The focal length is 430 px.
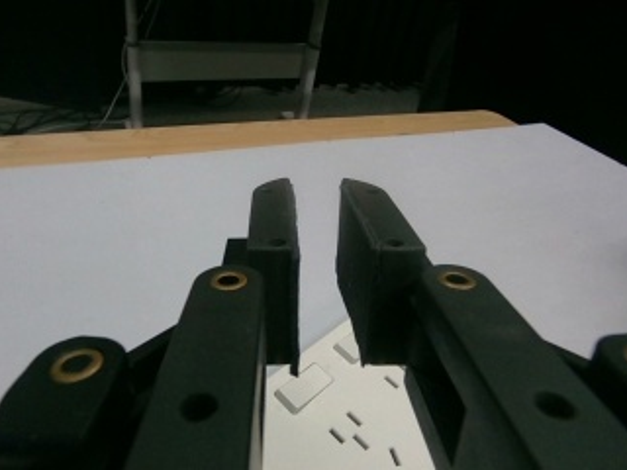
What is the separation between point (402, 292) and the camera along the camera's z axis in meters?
0.084

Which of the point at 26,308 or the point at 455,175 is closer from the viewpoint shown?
the point at 26,308

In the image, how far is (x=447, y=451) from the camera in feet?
0.216

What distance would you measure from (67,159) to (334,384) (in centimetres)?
35.4

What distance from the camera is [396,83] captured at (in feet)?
9.592

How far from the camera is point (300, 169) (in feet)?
1.475

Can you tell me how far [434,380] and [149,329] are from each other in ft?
0.697

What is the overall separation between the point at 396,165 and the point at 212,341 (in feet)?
1.525

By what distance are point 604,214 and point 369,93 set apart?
258.9cm

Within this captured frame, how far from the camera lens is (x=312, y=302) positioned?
11.65 inches

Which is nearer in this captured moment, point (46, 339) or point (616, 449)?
point (616, 449)

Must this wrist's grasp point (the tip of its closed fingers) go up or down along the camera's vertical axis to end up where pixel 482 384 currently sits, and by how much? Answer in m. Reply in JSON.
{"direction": "down", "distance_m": 0.017}

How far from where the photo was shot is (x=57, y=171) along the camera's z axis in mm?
364

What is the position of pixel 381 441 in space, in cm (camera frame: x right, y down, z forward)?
(3.1, 9.6, 19.8)

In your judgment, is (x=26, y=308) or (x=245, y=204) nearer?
(x=26, y=308)

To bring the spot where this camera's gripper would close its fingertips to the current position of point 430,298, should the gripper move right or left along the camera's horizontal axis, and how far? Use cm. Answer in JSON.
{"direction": "right", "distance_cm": 1.7}

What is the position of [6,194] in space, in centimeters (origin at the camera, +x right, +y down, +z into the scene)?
(-24.6, -3.2, 32.4)

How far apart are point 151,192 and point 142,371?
1.067ft

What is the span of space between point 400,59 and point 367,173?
8.708 feet

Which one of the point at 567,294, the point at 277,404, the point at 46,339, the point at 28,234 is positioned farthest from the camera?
the point at 567,294

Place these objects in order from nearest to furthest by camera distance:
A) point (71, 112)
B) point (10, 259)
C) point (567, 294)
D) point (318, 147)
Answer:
point (10, 259) < point (567, 294) < point (318, 147) < point (71, 112)

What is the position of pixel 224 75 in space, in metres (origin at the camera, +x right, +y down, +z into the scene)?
(-0.407, -0.726, 1.909)

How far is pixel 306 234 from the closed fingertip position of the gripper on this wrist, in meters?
0.245

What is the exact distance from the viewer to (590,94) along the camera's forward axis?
107.0 centimetres

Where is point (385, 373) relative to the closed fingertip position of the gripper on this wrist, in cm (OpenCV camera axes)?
(3.5, 7.2, 11.7)

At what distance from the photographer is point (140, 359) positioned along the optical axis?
0.216 feet

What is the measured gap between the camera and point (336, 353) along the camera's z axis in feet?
0.762
